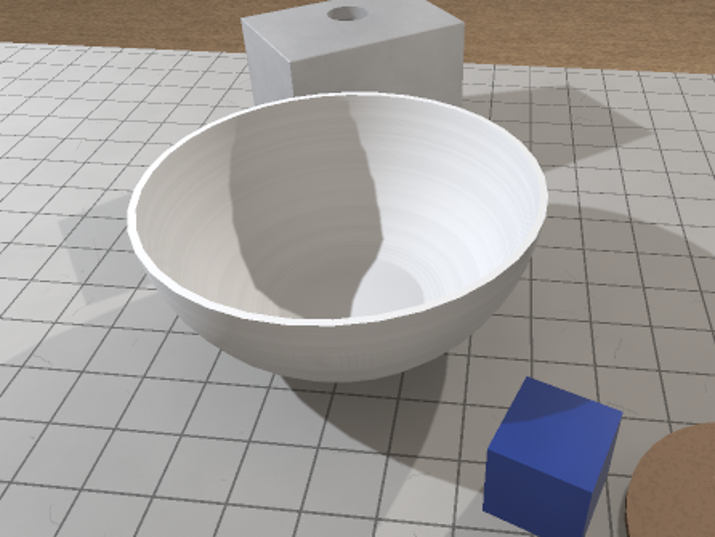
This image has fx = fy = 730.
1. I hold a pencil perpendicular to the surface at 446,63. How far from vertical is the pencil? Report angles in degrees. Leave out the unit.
90
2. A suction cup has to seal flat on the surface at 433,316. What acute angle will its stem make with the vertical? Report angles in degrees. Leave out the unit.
82
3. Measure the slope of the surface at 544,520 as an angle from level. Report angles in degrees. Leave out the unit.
90
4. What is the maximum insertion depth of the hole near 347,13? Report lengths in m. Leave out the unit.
0.007
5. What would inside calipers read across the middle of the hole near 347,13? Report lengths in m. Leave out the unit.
0.024
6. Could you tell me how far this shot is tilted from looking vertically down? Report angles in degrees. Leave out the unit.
51
